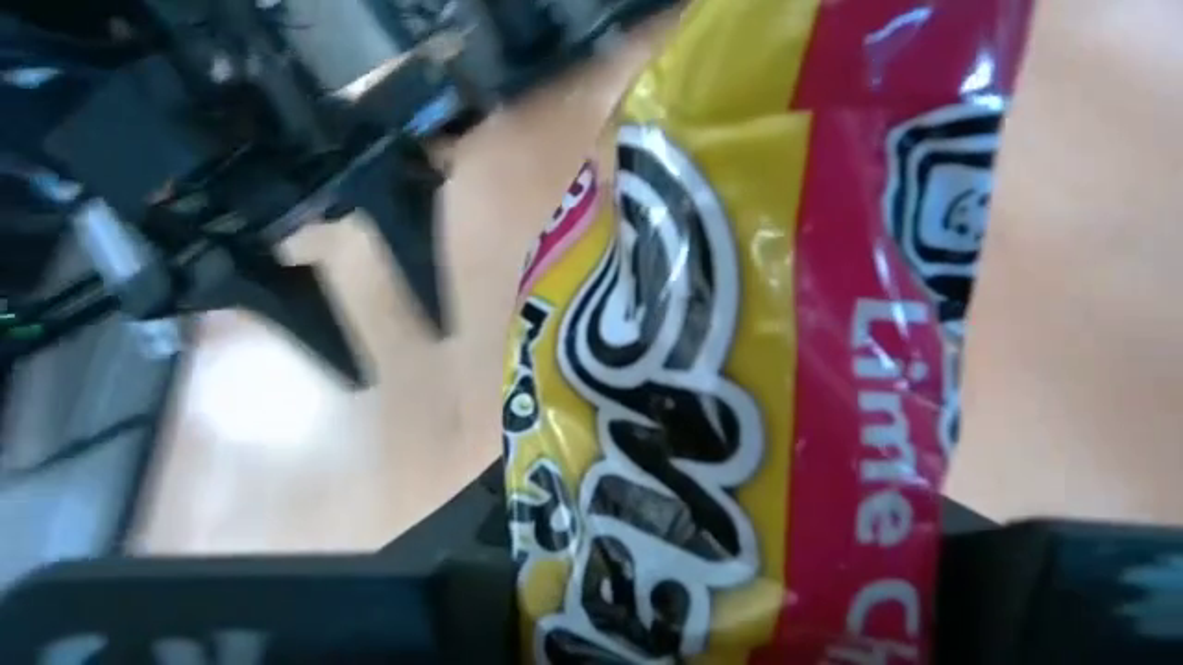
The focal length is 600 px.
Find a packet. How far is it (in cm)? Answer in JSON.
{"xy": [729, 412], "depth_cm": 5.6}
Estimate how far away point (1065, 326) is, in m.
0.22
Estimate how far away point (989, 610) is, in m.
0.04
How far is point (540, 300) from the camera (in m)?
0.07
